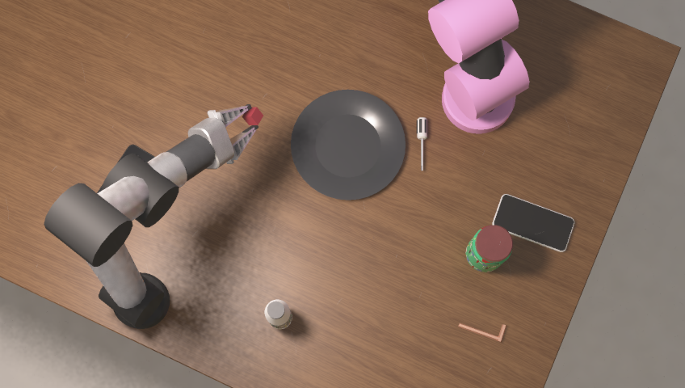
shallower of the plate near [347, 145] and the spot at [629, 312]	the plate near [347, 145]
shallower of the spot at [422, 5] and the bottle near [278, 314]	the bottle near [278, 314]
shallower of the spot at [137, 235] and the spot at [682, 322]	the spot at [137, 235]
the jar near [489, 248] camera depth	1.64 m
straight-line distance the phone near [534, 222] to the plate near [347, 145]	0.39 m
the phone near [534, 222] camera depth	1.76 m
